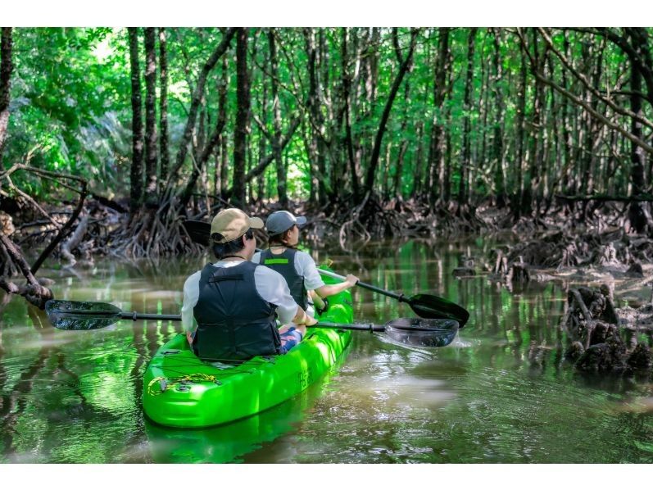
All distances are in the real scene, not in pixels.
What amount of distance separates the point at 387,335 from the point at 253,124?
2279 centimetres

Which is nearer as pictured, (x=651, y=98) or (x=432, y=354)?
(x=432, y=354)

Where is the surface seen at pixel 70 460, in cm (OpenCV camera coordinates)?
(-119, 100, 366)

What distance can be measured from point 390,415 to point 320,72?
15.8m

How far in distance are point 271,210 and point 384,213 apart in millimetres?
3085

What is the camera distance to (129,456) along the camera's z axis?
12.3 ft

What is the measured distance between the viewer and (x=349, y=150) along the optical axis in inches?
652

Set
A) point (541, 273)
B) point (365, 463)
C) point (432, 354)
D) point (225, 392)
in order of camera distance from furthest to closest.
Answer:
point (541, 273) → point (432, 354) → point (225, 392) → point (365, 463)

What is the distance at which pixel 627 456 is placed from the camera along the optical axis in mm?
3646

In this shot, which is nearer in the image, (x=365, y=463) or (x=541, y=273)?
(x=365, y=463)

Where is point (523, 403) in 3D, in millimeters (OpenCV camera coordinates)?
(1142, 920, 4574)

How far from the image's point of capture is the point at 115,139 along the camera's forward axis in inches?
1021

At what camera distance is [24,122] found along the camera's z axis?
580 inches

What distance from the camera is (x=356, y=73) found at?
57.7ft

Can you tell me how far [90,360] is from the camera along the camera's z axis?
5868 mm

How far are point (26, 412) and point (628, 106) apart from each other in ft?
60.4

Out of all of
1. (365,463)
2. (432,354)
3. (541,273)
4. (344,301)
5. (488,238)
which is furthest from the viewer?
(488,238)

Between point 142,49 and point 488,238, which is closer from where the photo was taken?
point 488,238

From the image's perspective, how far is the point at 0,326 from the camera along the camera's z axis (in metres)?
7.22

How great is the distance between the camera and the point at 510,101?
28.0 meters

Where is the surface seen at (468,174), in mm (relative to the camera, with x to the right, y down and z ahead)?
(4079, -2016, 22670)

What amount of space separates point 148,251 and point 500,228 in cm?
924

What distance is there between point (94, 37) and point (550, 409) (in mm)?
11733
